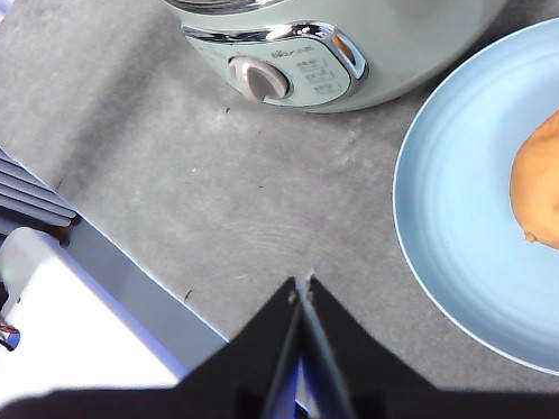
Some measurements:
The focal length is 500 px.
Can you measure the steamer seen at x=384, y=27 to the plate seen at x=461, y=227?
0.126 m
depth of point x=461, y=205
0.306 m
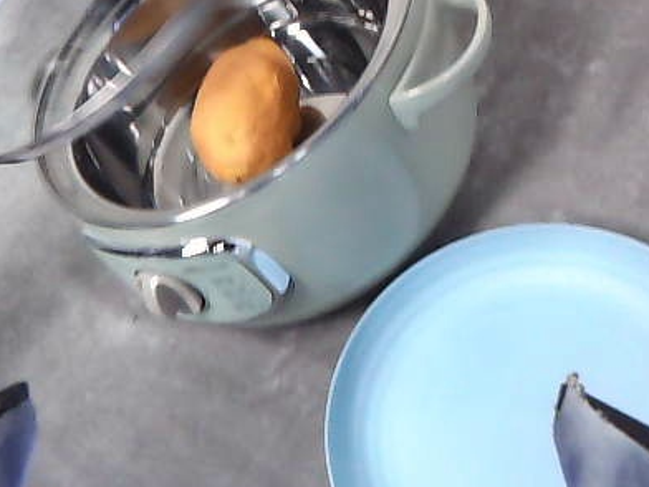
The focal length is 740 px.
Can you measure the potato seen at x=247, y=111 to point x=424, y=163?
0.105 m
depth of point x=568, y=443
0.123 m
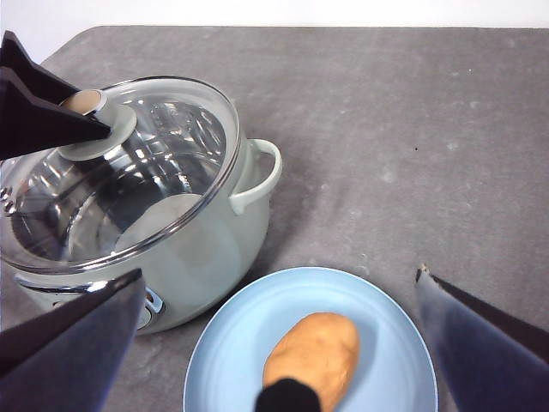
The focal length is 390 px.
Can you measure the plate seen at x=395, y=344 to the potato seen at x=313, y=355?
0.088 m
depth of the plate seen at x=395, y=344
0.333 m
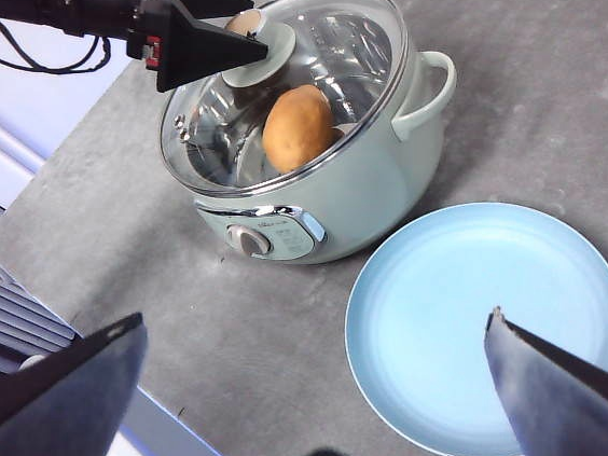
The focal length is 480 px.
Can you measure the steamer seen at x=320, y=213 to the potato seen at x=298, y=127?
0.094 m
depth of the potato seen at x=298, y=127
0.436 m
